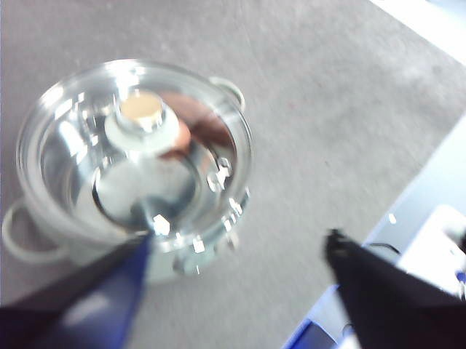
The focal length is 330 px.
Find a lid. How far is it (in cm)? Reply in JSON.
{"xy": [135, 147], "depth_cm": 32.3}
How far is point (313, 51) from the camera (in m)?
0.713
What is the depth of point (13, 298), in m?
0.386
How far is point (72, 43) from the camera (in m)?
0.588
